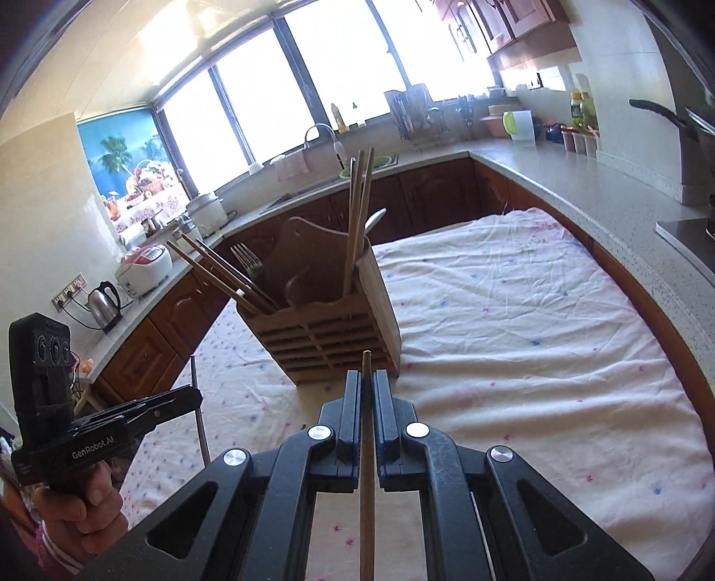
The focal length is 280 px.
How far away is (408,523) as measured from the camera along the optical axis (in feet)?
0.550

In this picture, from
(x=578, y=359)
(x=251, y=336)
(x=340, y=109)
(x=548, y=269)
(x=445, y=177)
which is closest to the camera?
(x=578, y=359)

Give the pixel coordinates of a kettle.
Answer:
(105, 304)

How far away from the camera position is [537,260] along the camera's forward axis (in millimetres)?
363

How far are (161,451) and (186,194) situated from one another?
7.820 ft

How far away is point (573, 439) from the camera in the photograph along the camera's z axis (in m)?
0.162

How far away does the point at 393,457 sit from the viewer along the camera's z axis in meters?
0.067

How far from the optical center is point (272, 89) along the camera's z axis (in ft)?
4.882

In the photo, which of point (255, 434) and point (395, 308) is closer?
point (255, 434)

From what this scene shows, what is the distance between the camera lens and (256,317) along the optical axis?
27.9 cm

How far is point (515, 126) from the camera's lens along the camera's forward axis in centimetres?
81.2

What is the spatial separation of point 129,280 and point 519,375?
5.058ft

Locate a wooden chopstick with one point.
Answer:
(367, 371)

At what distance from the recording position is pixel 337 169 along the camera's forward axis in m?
1.645

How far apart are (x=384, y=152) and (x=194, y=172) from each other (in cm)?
169.2

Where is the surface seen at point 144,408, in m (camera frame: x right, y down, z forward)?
(-0.149, 0.069, 0.133)

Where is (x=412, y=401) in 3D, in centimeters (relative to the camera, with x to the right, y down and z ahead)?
(5.0, 9.6, 26.6)

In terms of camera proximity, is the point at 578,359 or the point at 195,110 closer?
the point at 578,359

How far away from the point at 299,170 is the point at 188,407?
72.69 inches

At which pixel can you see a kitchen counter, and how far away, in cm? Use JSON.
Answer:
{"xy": [581, 179], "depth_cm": 43.6}
